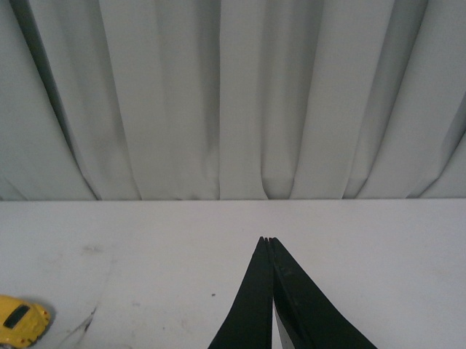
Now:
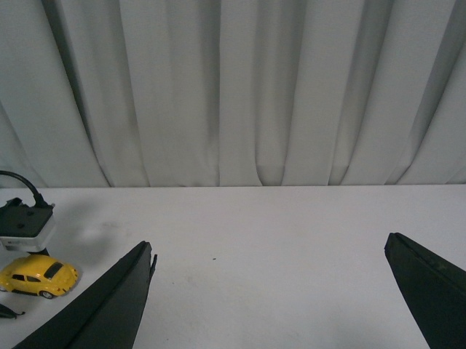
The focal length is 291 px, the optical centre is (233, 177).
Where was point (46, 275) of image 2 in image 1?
[6, 324]
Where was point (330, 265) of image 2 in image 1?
[352, 303]
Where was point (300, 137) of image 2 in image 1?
[313, 147]
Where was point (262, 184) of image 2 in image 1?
[268, 197]
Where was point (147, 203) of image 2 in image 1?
[137, 220]
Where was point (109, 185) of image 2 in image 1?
[96, 198]
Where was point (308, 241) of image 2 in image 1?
[323, 271]
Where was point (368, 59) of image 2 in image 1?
[398, 56]
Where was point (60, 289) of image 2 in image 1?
[25, 340]
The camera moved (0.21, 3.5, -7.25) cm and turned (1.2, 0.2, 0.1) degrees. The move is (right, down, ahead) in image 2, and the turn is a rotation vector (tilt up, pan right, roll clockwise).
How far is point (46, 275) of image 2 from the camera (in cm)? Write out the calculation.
Same point in image 1: (6, 324)
Lens distortion: small
With the camera's turn undone = (6, 324) rotated by (-1.2, -0.2, -0.1) degrees = (2, 333)
Shift in y = 333 - 275 = 58 px
Pixels from centre = 333 - 177 = 156 px
Depth = (focal length · move down - pixels from centre · move ahead) / shift = (291 · 3.5 - 156 · (-7.25)) / 58 = (1018.5 - (-1131)) / 58 = 2149.5 / 58 = 37.1 cm
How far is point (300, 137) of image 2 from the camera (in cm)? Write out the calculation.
Same point in image 1: (313, 147)
Lens distortion: small
With the camera's turn undone = (313, 147) rotated by (-1.2, -0.2, -0.1) degrees = (312, 153)
Shift in y = 153 - 137 = 16 px
Pixels from centre = 153 - 177 = -24 px
Depth = (focal length · move down - pixels from centre · move ahead) / shift = (291 · 3.5 - (-24) · (-7.25)) / 16 = (1018.5 - 174) / 16 = 844.5 / 16 = 52.8 cm
